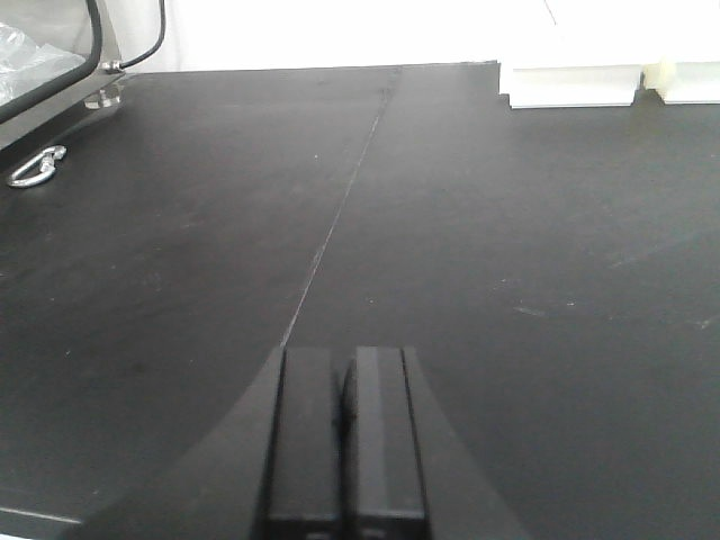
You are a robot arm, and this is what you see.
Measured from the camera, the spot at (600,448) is 255 mm away.
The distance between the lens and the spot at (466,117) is 636 mm.
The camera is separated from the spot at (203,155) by 618 mm.
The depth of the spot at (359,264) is 404 mm.
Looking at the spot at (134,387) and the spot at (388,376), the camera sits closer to the spot at (388,376).
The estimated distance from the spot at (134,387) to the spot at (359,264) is 169 mm.
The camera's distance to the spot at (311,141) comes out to 624 mm.
